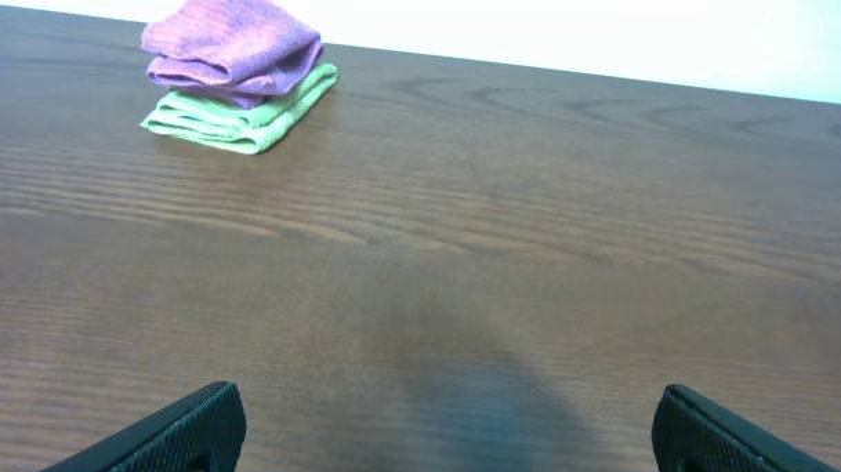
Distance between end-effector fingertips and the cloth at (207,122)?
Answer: About 0.374 m.
